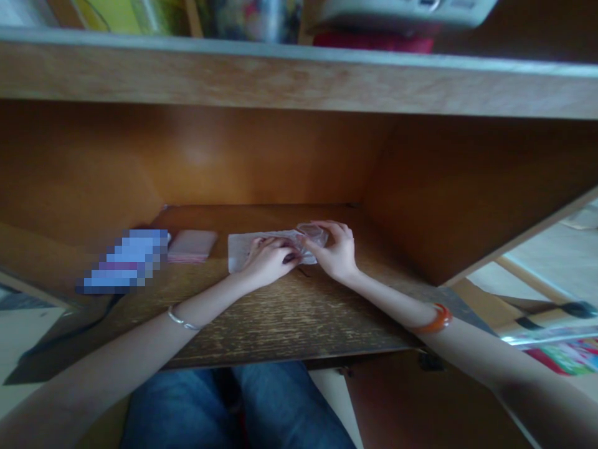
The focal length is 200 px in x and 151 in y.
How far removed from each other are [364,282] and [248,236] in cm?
26.8

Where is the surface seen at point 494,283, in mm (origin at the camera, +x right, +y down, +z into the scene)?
(437, 176, 490)

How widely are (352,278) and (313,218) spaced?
0.261 meters

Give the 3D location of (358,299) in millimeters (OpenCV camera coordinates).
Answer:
(94, 159, 327)

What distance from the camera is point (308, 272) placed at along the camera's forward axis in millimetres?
365

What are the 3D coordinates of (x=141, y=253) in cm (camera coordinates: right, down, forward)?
(-28.0, 6.7, 32.7)

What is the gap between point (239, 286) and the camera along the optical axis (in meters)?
0.287

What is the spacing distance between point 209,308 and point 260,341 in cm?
8.8

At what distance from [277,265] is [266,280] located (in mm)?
34

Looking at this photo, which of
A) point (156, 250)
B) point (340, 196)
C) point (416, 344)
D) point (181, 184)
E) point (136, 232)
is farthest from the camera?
point (340, 196)

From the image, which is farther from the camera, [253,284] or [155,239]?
[155,239]

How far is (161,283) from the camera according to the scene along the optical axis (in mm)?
304

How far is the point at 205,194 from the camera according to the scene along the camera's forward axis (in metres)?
0.504

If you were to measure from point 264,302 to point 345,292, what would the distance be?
0.135 metres

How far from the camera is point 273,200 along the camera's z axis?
572 millimetres

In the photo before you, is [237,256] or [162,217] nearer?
[237,256]

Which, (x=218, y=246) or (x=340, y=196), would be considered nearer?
(x=218, y=246)

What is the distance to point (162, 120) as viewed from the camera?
1.165 feet

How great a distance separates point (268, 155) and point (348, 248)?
13.34 inches

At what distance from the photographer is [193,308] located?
0.242 meters

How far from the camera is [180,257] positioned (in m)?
0.348

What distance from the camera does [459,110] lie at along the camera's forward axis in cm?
12.5

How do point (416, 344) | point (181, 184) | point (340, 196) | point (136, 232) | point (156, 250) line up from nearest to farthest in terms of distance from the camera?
point (416, 344), point (136, 232), point (156, 250), point (181, 184), point (340, 196)
